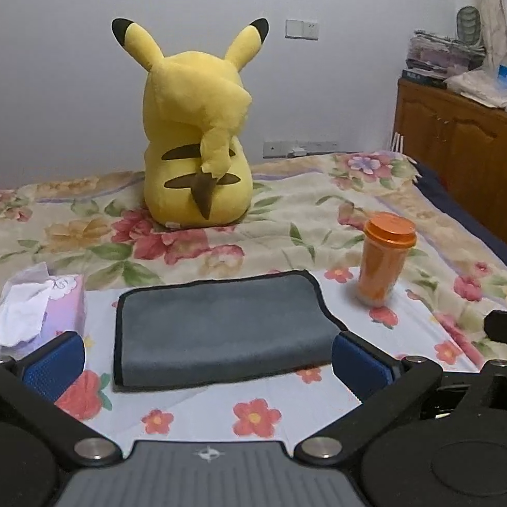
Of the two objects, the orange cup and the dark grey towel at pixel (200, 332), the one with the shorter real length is the orange cup.
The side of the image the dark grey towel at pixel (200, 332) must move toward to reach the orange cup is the right.
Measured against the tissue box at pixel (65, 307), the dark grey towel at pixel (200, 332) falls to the right in the image.
